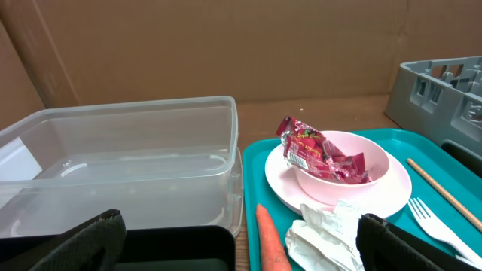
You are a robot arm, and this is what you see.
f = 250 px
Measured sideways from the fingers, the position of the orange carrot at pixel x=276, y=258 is 0.03m right.
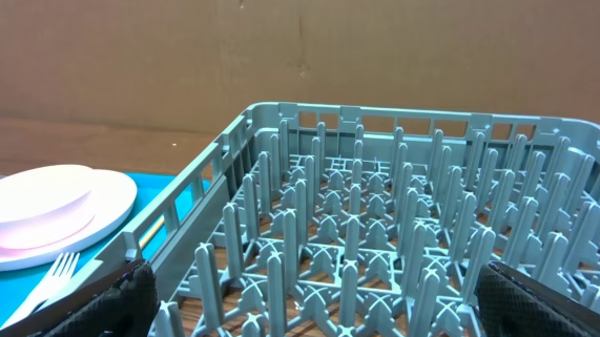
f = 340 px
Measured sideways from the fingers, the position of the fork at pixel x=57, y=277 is 0.25m left.
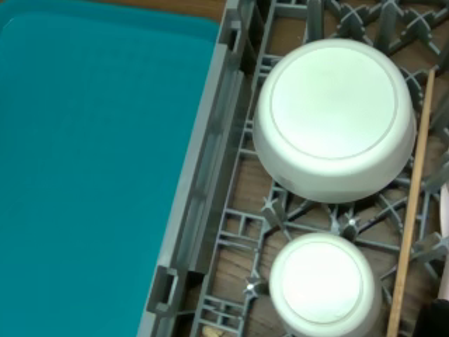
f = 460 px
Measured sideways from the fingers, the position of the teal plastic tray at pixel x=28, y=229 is 0.17m left.
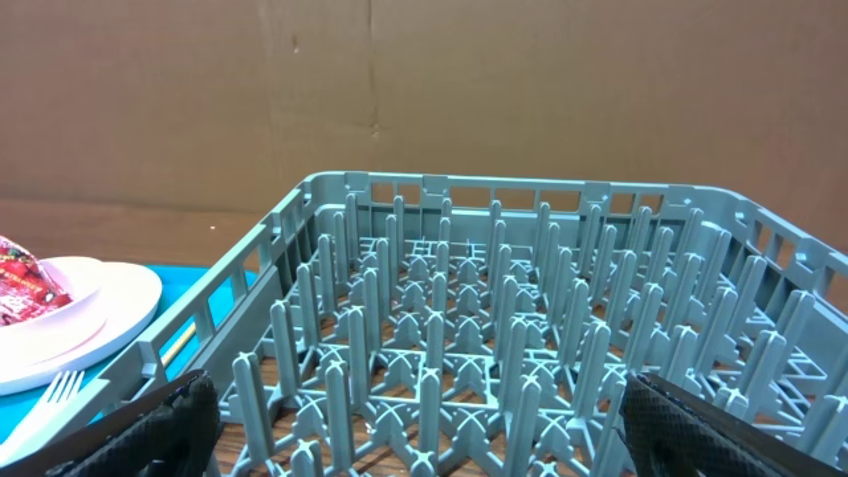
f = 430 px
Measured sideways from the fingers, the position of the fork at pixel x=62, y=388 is 0.27m left.
